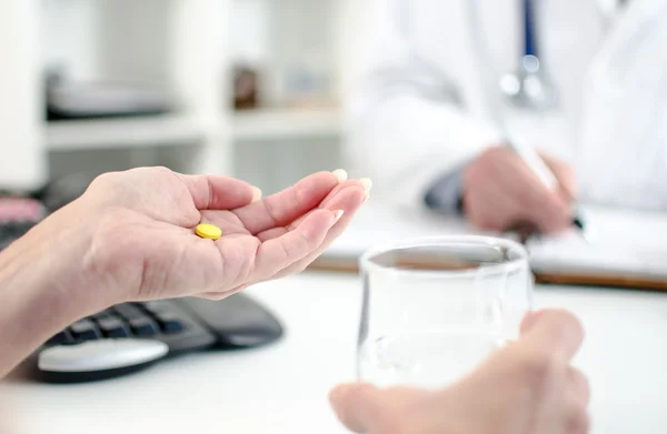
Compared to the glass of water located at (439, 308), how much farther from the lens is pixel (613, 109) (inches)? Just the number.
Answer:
25.8
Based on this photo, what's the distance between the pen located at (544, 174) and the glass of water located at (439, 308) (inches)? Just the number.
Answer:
19.7
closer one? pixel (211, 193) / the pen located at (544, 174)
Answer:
pixel (211, 193)
